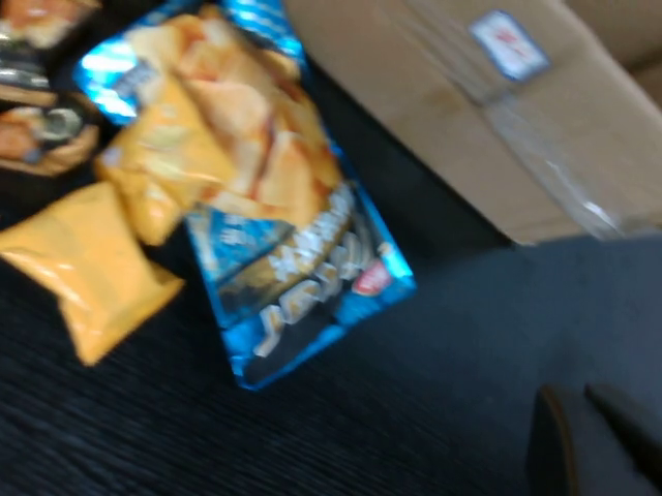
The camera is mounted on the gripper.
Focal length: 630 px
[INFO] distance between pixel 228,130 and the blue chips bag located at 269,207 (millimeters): 52
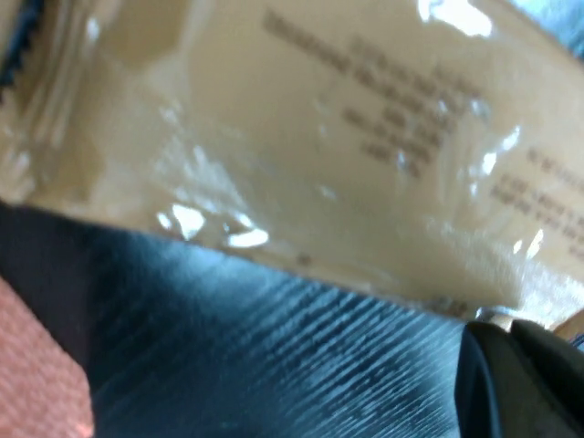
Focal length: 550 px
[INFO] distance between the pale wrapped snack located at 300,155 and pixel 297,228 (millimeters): 16
